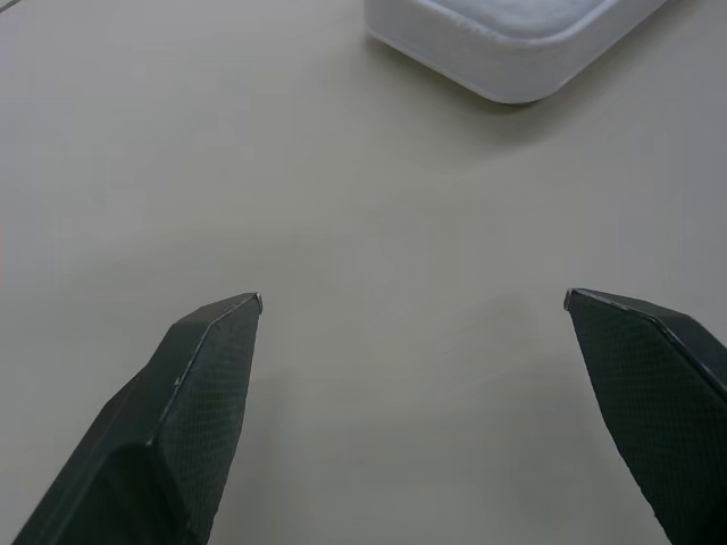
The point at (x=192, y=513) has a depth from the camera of 6 cm.
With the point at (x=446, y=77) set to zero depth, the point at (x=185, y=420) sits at -11 cm.
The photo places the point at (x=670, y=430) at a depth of 7 cm.
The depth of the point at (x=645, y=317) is 7 cm.
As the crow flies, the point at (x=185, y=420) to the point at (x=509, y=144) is 13 cm.
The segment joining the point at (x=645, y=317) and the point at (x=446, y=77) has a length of 13 cm.
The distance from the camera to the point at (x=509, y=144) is 15 cm.
